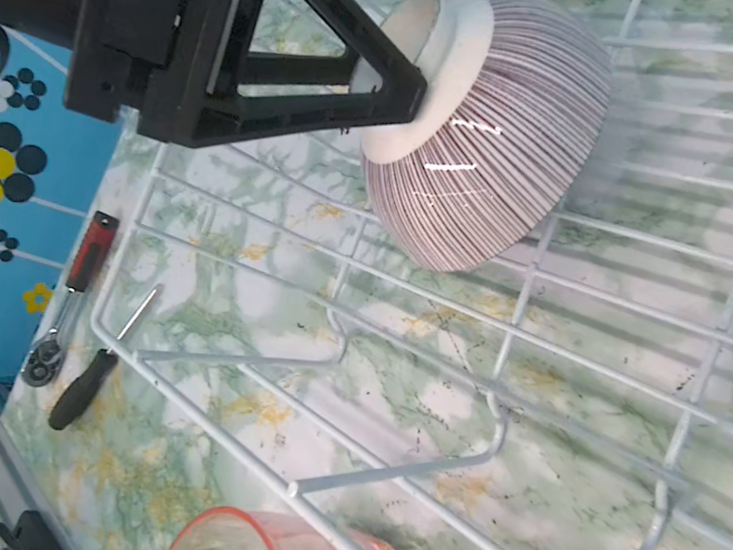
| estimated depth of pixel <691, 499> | 22.3 cm. |
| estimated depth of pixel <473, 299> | 31.0 cm. |
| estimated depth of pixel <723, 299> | 23.4 cm. |
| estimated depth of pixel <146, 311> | 50.5 cm. |
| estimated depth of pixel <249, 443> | 38.9 cm. |
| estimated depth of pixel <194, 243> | 48.8 cm. |
